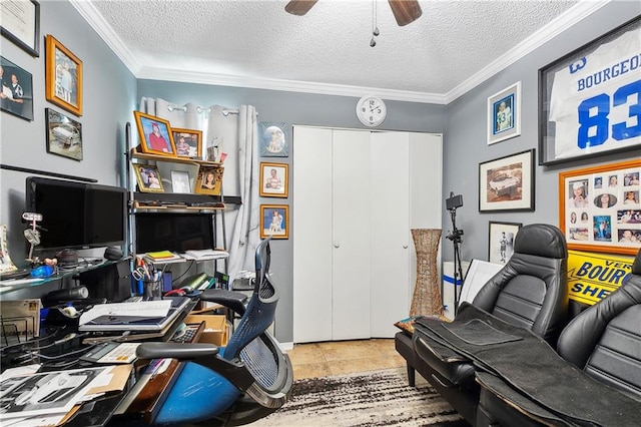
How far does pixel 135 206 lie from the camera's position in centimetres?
215

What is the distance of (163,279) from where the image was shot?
212 centimetres

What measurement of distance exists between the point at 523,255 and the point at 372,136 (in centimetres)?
179

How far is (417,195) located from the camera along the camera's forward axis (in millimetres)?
3111

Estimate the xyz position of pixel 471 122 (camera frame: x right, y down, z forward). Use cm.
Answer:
(152, -91, 287)

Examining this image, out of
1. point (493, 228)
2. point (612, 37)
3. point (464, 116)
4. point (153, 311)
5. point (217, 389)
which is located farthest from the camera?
point (464, 116)

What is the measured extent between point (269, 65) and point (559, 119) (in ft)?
7.55

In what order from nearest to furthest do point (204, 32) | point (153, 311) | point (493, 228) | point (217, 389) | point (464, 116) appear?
point (217, 389) < point (153, 311) < point (204, 32) < point (493, 228) < point (464, 116)

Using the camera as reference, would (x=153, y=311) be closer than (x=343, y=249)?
Yes

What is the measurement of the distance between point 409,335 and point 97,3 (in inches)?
122

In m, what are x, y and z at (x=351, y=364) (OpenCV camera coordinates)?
(0.27, 1.34, 2.53)

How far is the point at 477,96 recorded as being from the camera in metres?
2.79

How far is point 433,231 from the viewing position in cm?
282

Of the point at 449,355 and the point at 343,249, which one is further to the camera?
the point at 343,249

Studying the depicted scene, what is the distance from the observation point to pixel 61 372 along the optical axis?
913mm

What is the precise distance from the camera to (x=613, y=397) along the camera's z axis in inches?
43.7

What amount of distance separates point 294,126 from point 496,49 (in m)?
1.86

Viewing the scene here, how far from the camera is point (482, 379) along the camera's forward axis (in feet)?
4.15

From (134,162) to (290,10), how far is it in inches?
68.9

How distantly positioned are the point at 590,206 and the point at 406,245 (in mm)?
1538

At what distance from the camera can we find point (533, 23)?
2016 mm

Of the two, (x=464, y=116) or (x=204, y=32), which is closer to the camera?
(x=204, y=32)

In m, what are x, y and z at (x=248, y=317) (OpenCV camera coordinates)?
(-0.25, 0.37, 1.00)
